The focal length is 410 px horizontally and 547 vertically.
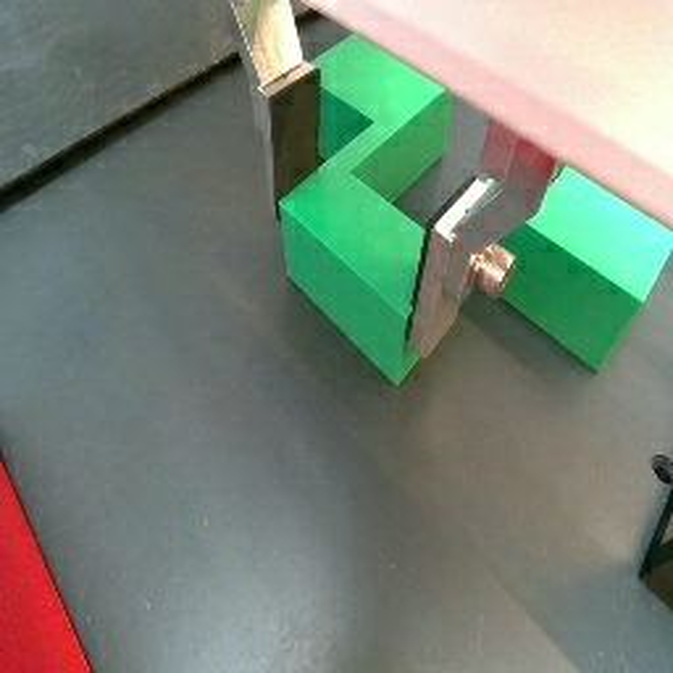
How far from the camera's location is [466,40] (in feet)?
0.218

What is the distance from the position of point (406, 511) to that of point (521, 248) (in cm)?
9.5

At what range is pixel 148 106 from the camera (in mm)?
245

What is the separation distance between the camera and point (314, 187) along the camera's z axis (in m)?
0.172

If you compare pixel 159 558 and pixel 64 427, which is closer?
pixel 159 558

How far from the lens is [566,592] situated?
11.6 centimetres

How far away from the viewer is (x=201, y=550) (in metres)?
0.125

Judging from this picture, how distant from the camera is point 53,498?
13.4cm

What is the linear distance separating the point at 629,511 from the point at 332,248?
117mm

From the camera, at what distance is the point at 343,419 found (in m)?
0.144

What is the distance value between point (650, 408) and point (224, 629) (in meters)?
0.150

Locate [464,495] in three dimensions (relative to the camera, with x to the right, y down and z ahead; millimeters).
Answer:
(43, 37, 130)

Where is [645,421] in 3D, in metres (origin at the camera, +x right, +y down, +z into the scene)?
(0.109, 0.021, 0.140)

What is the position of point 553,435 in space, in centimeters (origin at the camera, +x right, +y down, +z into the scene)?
(7.6, 2.4, 13.9)

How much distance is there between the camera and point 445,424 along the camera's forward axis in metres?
0.142

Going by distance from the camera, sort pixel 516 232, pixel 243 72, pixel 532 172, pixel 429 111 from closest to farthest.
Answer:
pixel 532 172
pixel 516 232
pixel 429 111
pixel 243 72

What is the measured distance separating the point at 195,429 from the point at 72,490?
0.137 feet

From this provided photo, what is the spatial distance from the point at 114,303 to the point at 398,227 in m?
0.120

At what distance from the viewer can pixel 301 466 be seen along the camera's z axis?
0.136 m

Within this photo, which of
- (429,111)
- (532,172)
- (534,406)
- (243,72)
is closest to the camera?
(532,172)

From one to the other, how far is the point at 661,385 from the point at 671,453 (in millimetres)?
21

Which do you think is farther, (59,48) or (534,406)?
(59,48)

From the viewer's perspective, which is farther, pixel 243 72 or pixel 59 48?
pixel 243 72
